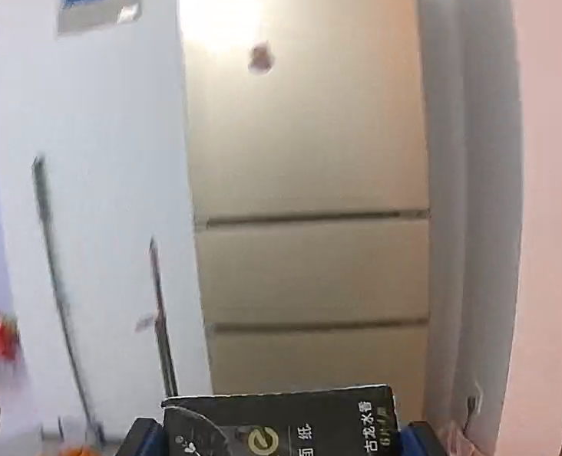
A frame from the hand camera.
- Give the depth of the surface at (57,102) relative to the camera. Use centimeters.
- 154 cm.
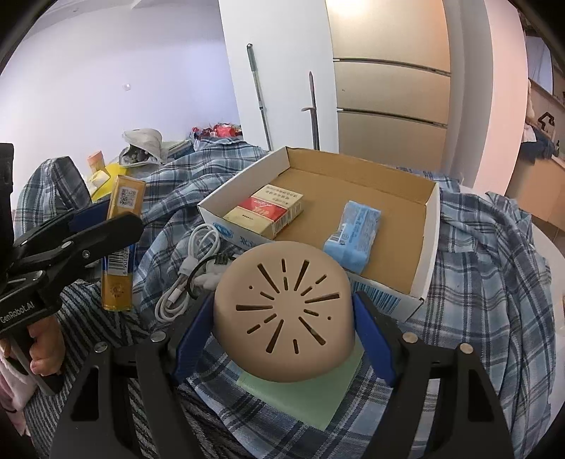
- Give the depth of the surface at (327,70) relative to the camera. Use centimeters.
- 110 cm.
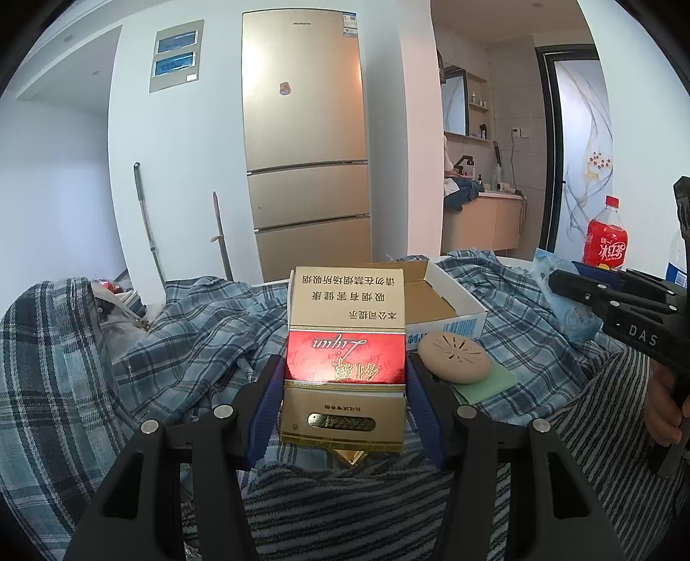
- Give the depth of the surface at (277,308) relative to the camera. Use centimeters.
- 40 cm.
